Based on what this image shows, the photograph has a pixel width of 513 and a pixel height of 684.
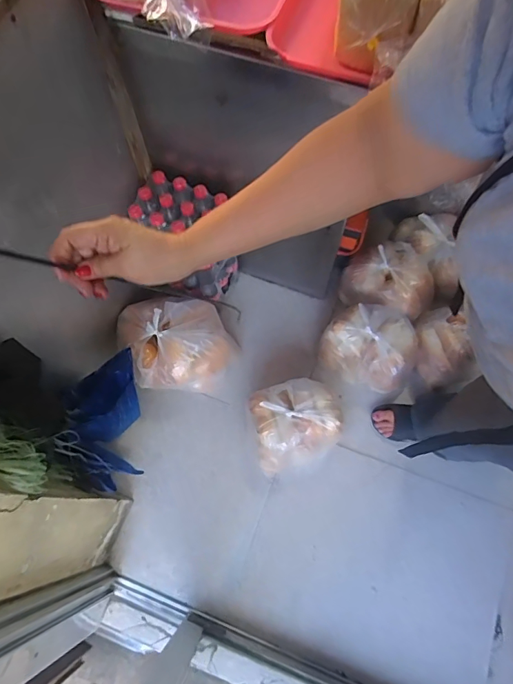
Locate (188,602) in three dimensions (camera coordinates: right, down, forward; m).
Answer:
(-0.158, 0.606, 0.995)

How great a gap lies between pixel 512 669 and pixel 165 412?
0.956m

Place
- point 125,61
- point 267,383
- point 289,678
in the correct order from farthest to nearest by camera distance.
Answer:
1. point 267,383
2. point 289,678
3. point 125,61

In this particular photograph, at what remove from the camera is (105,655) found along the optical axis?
104.0 cm

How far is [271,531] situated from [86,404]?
0.555 m

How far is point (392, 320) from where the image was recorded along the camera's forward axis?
41.27 inches

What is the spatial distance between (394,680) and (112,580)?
654 millimetres

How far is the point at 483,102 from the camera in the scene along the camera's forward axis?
10.48 inches

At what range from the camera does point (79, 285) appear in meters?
0.409

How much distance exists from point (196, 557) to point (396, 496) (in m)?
0.530

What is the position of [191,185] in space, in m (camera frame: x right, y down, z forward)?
(-0.149, -0.358, 0.980)

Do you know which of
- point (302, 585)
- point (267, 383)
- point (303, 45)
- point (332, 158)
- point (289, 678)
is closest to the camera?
point (332, 158)

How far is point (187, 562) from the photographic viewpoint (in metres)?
1.029

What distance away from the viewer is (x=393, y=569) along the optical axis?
1047 mm

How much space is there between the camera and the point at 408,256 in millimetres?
1122

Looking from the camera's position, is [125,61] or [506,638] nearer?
[125,61]

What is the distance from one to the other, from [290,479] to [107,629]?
53.5 centimetres

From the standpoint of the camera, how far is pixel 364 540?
1076mm

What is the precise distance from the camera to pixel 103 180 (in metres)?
0.848

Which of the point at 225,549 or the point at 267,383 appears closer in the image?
the point at 225,549

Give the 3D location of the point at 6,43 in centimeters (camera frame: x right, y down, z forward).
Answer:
(-33.0, -39.4, 56.4)

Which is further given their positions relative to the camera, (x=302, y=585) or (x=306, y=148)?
(x=302, y=585)

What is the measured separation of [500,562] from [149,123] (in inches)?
50.64
